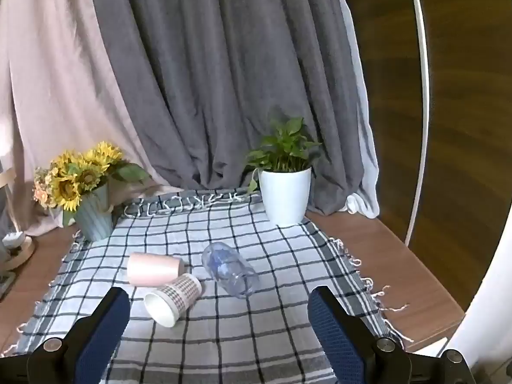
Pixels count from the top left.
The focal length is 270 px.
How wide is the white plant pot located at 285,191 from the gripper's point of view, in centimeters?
12.1 cm
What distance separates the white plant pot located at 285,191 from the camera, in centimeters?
64.2 cm
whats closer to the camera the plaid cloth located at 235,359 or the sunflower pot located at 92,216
The plaid cloth
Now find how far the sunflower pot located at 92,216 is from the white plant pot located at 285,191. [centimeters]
53.0 cm
